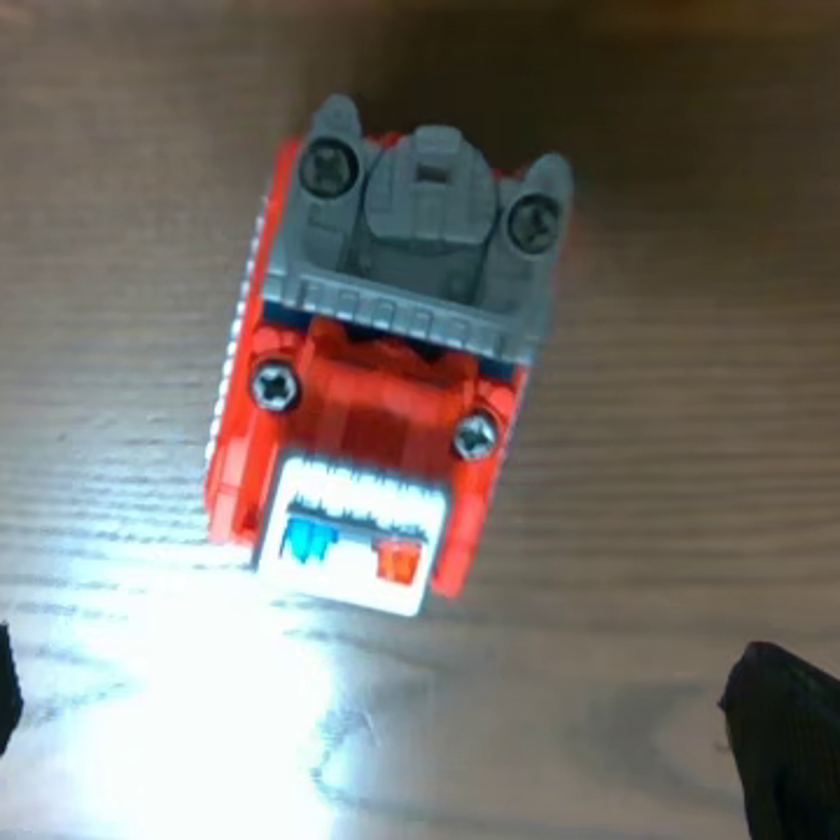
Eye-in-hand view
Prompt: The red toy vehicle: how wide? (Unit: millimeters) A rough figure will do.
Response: Around 63 mm.

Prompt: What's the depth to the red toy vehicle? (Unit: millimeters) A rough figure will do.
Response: Around 142 mm.

